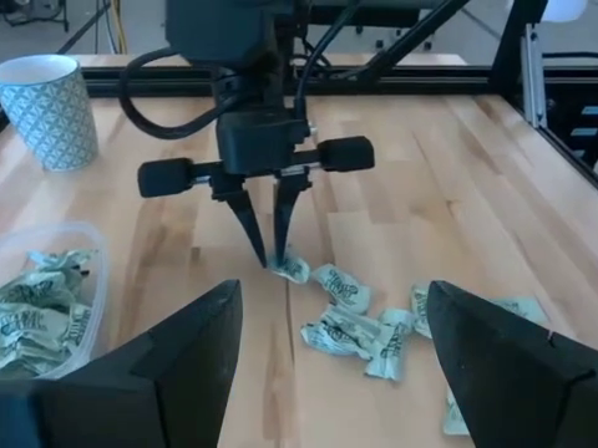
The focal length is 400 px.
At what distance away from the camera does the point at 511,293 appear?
1.116 feet

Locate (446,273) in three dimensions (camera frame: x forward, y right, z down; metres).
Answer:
(0.356, 0.131, 0.044)

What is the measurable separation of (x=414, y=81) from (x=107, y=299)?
53.2 centimetres

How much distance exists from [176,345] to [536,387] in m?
0.060

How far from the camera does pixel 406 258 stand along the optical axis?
0.369m

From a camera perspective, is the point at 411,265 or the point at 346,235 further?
the point at 346,235

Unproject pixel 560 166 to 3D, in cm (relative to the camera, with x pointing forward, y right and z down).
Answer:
(49.2, 32.1, -7.1)

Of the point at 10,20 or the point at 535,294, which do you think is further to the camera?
the point at 10,20

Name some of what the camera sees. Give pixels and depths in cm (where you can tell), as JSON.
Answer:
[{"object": "clear shallow bin", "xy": [11, 299]}, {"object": "white patterned cup", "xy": [45, 110], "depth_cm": 40.3}]

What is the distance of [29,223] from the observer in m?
0.391

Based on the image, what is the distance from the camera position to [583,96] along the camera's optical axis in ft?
2.179

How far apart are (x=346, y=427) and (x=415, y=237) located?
0.197m

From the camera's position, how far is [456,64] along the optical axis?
0.698m

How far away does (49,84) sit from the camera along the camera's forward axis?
39.2 cm

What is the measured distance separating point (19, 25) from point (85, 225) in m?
4.008

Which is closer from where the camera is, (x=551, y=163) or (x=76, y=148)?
(x=76, y=148)

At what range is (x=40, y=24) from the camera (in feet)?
11.112

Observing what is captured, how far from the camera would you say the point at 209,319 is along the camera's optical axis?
0.079 meters
